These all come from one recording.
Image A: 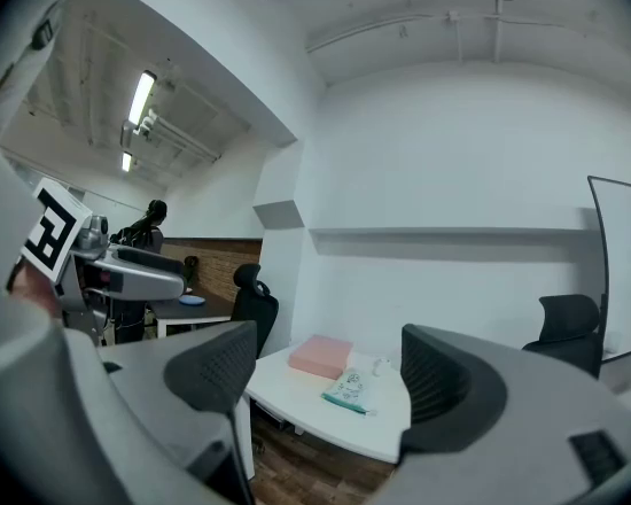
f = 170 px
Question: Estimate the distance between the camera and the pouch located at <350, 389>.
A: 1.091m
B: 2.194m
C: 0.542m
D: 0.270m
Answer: C

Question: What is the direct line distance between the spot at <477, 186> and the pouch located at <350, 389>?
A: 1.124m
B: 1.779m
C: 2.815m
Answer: A

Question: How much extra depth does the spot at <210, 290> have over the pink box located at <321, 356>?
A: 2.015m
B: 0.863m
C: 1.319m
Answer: C

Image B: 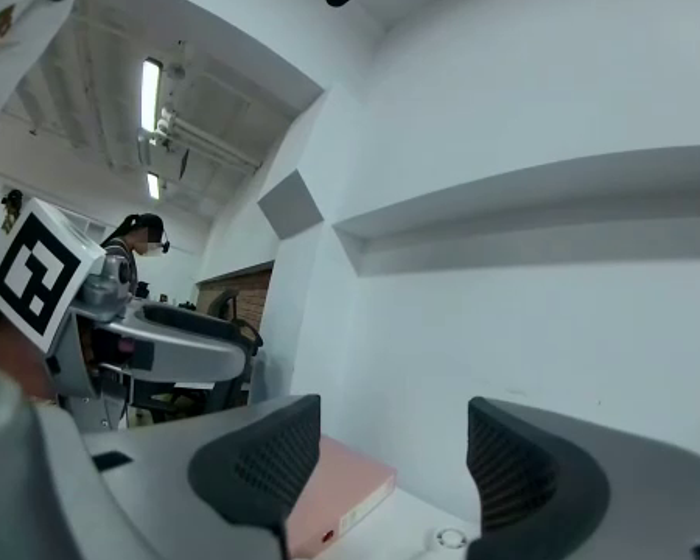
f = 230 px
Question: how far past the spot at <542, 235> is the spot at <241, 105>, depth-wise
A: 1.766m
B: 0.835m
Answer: A

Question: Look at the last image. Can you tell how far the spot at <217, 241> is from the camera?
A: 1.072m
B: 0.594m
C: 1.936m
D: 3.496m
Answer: D

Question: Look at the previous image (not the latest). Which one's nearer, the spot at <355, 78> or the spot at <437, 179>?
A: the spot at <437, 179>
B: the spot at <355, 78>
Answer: A

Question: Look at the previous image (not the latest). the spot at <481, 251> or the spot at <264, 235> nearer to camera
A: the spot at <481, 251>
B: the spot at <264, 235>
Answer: A

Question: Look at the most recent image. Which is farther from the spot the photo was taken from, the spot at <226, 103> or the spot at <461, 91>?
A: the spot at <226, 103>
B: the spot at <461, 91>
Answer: A

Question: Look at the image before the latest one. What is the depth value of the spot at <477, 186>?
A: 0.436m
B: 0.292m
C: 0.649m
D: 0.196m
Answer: C

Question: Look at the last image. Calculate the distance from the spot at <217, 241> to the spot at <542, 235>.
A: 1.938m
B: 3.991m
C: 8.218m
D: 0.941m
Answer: B

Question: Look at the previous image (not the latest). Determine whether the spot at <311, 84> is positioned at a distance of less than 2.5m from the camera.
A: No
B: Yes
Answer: B

